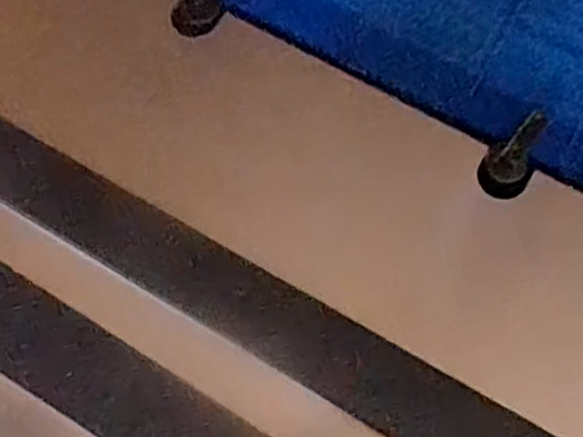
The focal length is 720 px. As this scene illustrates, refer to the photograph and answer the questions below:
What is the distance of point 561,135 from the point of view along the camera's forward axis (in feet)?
1.939

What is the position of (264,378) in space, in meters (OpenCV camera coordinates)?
(-0.021, 0.122, 0.547)

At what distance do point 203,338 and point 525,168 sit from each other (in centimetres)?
28.5

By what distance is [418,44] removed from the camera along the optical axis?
0.623 meters

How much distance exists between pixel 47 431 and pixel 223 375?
6.89 inches

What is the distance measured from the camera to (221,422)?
523mm

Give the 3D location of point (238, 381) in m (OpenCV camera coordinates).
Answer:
(-0.041, 0.126, 0.548)

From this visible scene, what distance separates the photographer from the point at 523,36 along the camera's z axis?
629 millimetres

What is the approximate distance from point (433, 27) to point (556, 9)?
0.109 m

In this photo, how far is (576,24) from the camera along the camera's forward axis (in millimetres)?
634

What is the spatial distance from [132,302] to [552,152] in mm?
349

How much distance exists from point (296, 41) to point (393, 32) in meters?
0.082

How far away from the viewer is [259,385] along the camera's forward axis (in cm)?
54.8

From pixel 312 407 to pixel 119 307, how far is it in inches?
6.50

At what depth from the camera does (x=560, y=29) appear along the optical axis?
24.80 inches

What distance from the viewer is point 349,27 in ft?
2.041

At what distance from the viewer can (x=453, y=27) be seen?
0.630 m

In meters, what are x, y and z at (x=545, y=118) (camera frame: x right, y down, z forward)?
(0.199, -0.078, 0.589)
